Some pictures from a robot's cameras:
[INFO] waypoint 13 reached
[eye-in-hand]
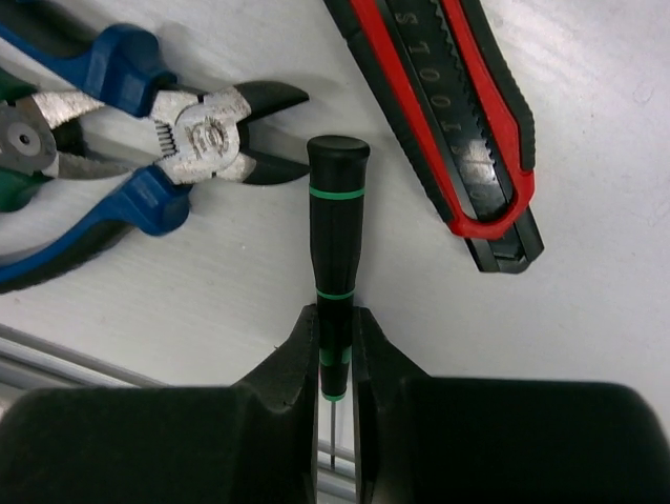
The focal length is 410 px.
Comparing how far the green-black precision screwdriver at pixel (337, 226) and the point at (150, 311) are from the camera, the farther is the point at (150, 311).
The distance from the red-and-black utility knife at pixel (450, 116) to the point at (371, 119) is 2.4 cm.
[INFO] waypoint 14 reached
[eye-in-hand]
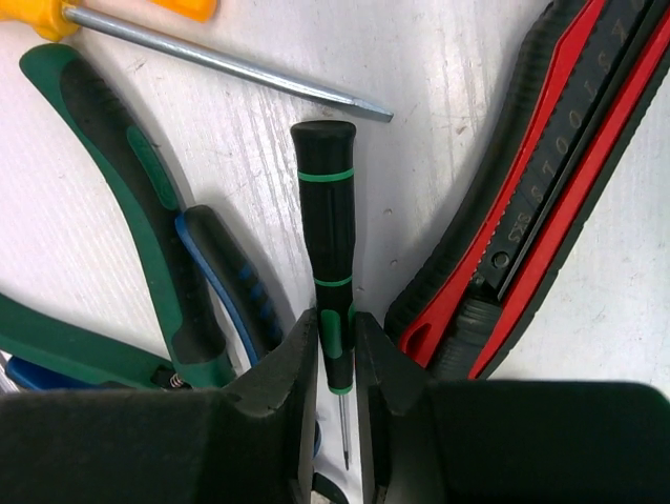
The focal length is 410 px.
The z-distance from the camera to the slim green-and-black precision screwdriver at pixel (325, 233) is 11.9 cm.
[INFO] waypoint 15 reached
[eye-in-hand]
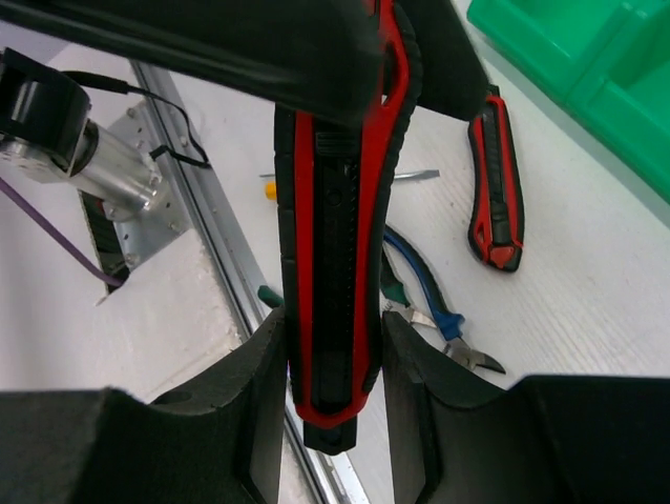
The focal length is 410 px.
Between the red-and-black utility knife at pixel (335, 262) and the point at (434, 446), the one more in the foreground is the point at (434, 446).
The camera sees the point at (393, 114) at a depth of 10.8 cm.
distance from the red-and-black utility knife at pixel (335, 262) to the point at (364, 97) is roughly 6.4 cm
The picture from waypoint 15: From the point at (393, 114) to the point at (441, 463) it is 8.3 cm.
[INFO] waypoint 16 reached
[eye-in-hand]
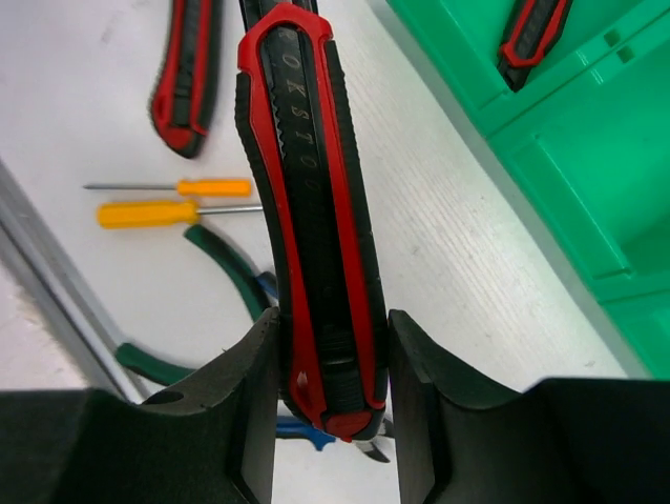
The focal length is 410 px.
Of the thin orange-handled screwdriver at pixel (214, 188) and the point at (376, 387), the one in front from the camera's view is the point at (376, 387).
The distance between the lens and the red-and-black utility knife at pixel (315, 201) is 11.8 cm.
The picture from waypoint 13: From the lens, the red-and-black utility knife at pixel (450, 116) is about 10.4 cm away.
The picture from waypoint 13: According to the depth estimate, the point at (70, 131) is 12.0 cm from the camera.
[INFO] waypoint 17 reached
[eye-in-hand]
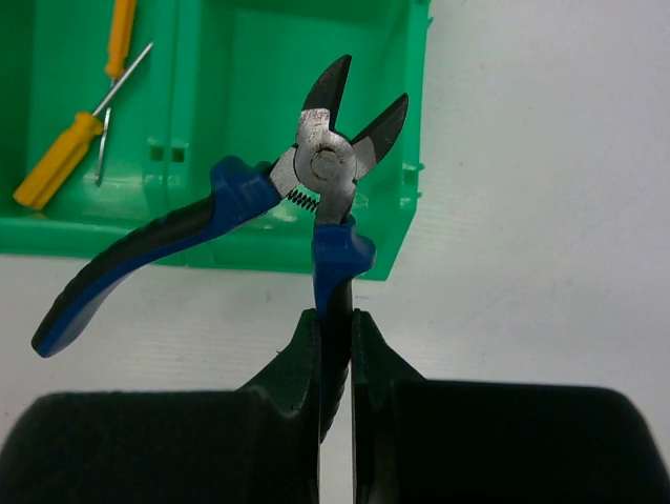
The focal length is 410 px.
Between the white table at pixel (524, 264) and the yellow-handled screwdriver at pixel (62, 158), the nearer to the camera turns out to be the yellow-handled screwdriver.
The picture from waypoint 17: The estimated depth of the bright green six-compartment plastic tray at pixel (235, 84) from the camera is 26.7 cm.
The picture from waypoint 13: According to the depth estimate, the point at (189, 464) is 3.1 cm from the camera.
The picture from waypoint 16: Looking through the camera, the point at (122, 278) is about 29.4 cm away.
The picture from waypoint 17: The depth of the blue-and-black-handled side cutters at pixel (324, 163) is 11.0 cm.
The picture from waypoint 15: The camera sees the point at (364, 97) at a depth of 6.6 cm.
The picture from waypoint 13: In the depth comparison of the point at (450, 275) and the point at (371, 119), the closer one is the point at (371, 119).
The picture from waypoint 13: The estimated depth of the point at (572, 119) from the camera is 11.5 cm.
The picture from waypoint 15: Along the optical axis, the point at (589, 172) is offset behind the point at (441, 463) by 24.4 cm.
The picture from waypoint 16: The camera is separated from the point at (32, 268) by 30.0 cm.
